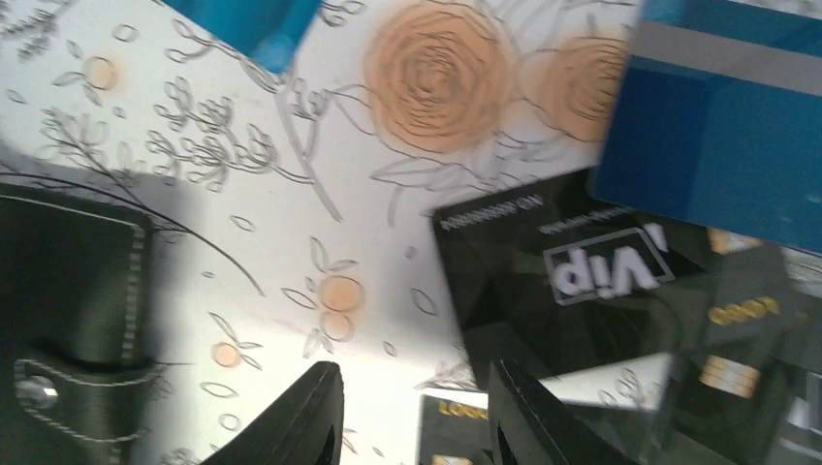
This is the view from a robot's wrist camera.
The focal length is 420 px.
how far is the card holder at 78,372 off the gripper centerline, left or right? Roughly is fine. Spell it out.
left ninety-one millimetres
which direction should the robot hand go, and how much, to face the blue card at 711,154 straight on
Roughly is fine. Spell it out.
right seventy-three millimetres; up forty-six millimetres
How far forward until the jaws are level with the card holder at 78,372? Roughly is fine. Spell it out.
nine millimetres
